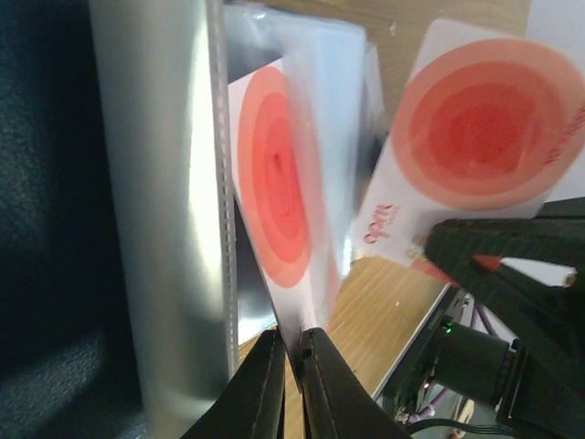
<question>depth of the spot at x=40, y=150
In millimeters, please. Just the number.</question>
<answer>68</answer>
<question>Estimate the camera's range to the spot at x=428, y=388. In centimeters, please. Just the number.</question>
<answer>34.6</answer>
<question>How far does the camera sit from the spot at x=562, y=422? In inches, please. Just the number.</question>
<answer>10.1</answer>
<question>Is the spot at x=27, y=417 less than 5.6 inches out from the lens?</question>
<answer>yes</answer>
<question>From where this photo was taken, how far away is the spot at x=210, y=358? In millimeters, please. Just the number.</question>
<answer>76</answer>
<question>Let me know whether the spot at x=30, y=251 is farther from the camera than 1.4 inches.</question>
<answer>yes</answer>
